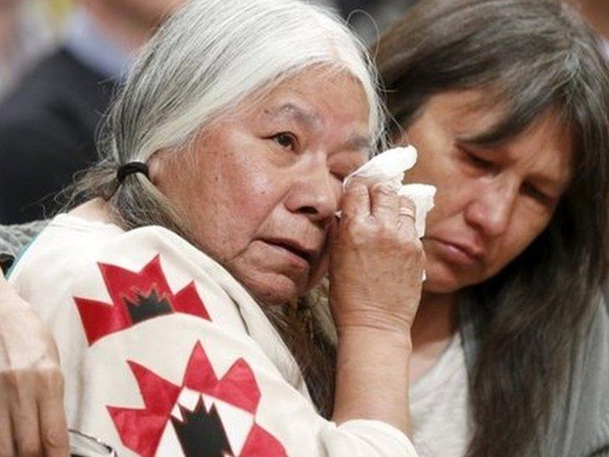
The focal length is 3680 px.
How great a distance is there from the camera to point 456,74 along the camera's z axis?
5742 mm

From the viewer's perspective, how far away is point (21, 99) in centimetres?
803

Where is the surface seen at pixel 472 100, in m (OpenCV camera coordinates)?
(0.26, -0.20, 5.72)

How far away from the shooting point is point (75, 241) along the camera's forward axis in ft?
15.1

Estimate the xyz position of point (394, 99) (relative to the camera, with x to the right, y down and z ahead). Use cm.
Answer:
(14, -20, 585)

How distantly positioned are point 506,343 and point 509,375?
73 mm

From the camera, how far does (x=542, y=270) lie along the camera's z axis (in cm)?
603

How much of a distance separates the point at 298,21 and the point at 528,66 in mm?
865

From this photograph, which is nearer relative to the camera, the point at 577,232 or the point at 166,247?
the point at 166,247

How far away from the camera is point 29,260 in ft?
15.4

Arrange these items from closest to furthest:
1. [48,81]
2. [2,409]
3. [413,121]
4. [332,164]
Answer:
[2,409] < [332,164] < [413,121] < [48,81]

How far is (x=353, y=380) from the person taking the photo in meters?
4.66

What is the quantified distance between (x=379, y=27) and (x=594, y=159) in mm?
3163

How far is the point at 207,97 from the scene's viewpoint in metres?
4.75

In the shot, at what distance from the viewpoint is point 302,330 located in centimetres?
505

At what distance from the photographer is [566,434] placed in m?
5.75

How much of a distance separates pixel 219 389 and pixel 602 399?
1636 mm

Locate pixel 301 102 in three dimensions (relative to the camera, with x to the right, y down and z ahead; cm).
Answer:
(0, -16, 478)

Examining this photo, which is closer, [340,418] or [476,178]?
[340,418]

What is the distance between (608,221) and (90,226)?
1483 mm

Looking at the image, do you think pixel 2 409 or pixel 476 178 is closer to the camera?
pixel 2 409

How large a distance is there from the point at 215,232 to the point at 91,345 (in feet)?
1.42

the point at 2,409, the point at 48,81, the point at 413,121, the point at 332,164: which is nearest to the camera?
the point at 2,409
